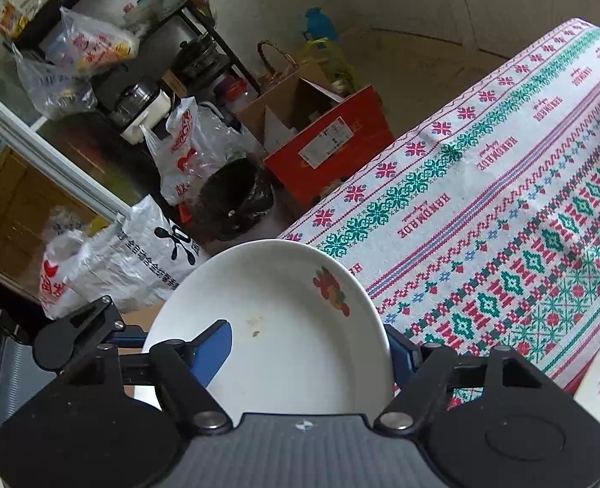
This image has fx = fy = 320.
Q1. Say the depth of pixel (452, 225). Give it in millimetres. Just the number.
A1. 175

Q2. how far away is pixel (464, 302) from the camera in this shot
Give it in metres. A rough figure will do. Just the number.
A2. 0.15

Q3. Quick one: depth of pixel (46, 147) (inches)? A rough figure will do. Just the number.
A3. 25

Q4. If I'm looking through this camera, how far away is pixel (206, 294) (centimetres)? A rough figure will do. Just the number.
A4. 19

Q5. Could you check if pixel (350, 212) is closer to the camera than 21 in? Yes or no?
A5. yes

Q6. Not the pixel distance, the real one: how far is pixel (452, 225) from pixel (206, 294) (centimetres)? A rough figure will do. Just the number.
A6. 16

